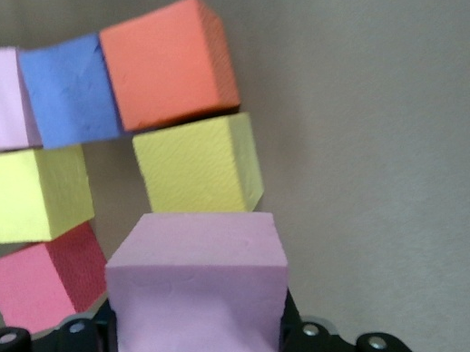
I'm about to grab the orange block at (167, 62). How wide is it?
approximately 0.080 m
Which has more distance from the camera: the red block at (41, 280) or the yellow block at (199, 161)?
the red block
From where this photo was taken, how far away is the pink block at (197, 301)?
approximately 0.125 m
Estimate the camera's range to the blue-purple block at (71, 90).
approximately 0.218 m
